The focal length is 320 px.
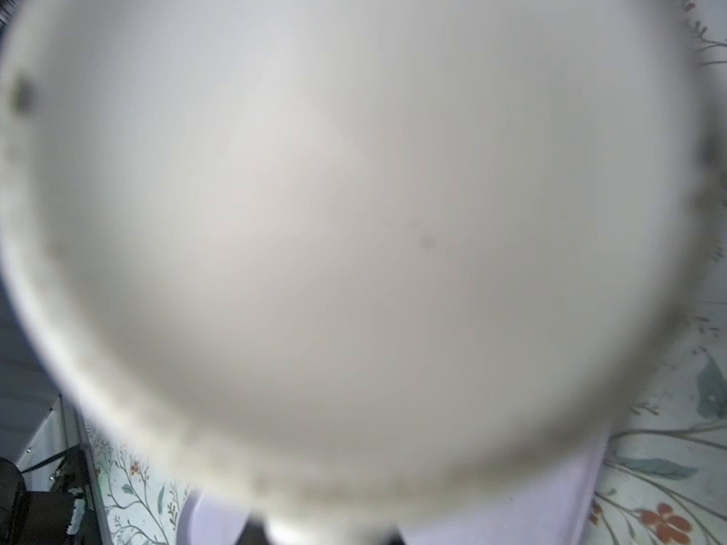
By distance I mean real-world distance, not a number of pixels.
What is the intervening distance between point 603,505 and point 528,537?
0.134ft

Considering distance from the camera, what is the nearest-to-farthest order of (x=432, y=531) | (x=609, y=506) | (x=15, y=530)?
(x=609, y=506)
(x=432, y=531)
(x=15, y=530)

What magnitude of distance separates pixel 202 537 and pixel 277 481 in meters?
0.30

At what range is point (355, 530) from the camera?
6.4cm

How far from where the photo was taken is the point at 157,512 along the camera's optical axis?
0.32 metres

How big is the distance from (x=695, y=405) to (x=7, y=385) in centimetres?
88.9

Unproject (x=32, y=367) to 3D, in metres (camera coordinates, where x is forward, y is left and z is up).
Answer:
(0.527, 0.625, -0.170)

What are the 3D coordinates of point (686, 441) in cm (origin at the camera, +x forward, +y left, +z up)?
(18.3, -15.8, -7.8)

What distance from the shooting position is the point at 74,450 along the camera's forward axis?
1.403ft

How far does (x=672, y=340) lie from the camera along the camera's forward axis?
0.661 ft

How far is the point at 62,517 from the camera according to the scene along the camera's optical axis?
349 millimetres

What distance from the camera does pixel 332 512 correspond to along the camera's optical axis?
2.79 inches

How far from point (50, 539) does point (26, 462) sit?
1.020ft

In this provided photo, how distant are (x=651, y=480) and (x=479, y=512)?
3.36 inches

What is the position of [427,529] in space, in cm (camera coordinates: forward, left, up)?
(20.9, -3.9, -15.1)

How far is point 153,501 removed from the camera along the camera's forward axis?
330 mm

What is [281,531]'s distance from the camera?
0.06 meters

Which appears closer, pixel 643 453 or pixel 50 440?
pixel 643 453

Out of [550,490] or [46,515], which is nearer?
[550,490]

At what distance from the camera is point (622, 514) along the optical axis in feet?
0.59

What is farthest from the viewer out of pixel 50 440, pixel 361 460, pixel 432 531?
pixel 50 440

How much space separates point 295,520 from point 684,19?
41.2 centimetres

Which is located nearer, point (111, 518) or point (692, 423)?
point (692, 423)
